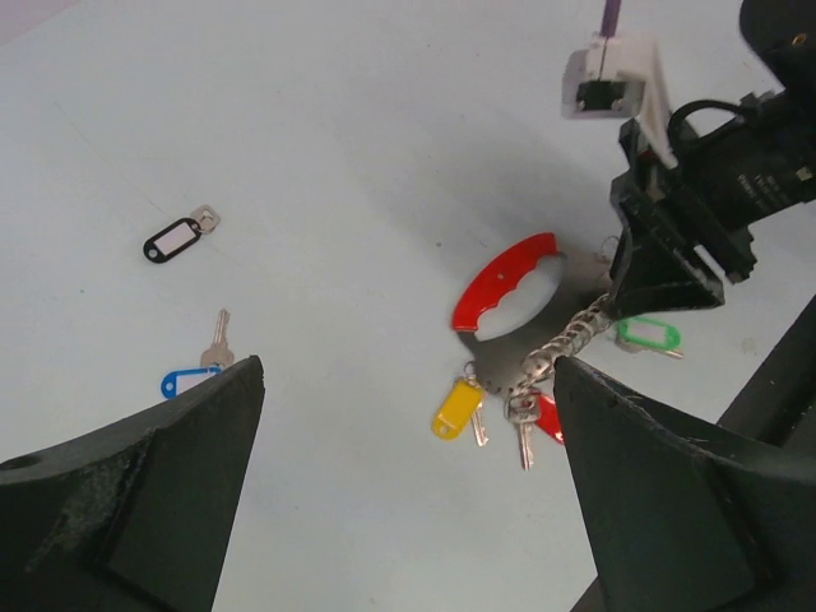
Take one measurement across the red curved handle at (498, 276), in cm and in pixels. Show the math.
Real size ~ 2.7 cm
Endpoints: (488, 265), (511, 290)
Size in pixels = sqrt((511 - 488)**2 + (290 - 265)**2) = 34 px
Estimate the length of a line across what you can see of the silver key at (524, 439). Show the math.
Real size ~ 5.2 cm
Endpoints: (524, 395), (524, 468)
Size in pixels = 468 - 395 = 73 px
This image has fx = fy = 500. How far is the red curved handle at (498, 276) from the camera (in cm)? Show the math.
Distance from the camera = focal length * real size / size in pixels = 500 * 2.7 / 34 = 39.7 cm
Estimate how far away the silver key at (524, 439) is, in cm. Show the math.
Distance from the camera = focal length * real size / size in pixels = 500 * 5.2 / 73 = 35.6 cm
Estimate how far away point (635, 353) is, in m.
0.39
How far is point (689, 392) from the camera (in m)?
0.38
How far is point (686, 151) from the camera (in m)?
0.27
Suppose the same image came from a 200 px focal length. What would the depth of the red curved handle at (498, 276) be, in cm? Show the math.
Distance from the camera = focal length * real size / size in pixels = 200 * 2.7 / 34 = 15.9 cm
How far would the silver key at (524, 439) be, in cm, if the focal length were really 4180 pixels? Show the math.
Distance from the camera = focal length * real size / size in pixels = 4180 * 5.2 / 73 = 297.8 cm
